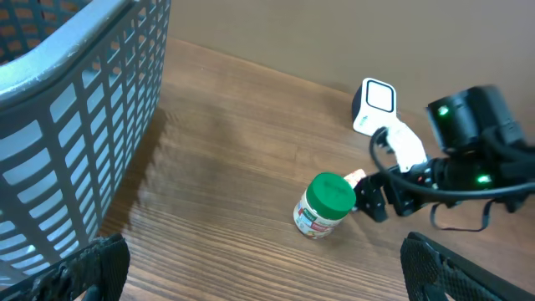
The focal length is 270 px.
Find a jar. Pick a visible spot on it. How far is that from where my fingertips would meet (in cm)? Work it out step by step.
Where the fingertips would meet: at (265, 246), depth ≈ 9.5 cm
Jar: at (326, 204), depth ≈ 36.2 cm
Ahead = object depth − fingertip depth = 36.2 − 9.5 = 26.7 cm
Right of the fingertips ≈ 7.9 cm
Down from the fingertips ≈ 3.8 cm
Total distance = √(ahead² + right² + down²) = √(26.7² + 7.9² + 3.8²) = 28.1 cm
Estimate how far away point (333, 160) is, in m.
0.552
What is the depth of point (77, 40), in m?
0.132
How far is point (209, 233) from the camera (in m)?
0.378
